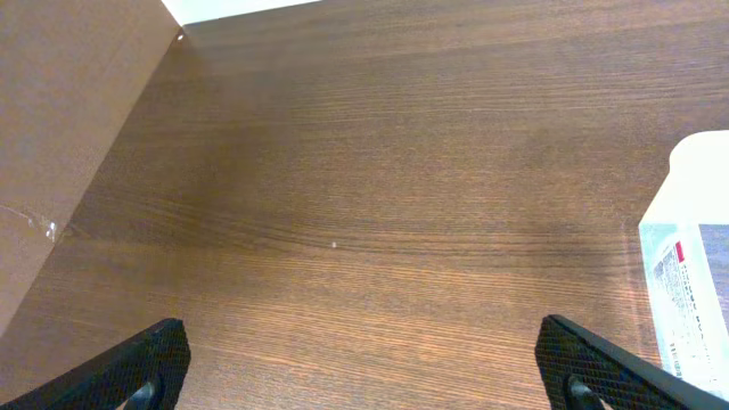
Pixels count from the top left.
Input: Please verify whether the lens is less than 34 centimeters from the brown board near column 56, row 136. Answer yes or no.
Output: No.
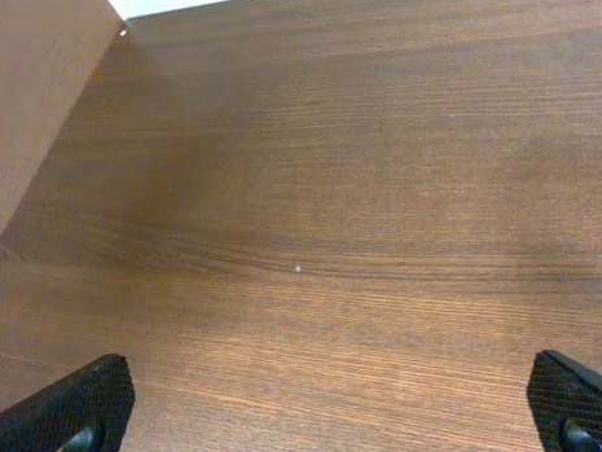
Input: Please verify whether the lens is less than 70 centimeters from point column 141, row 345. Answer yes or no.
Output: Yes.
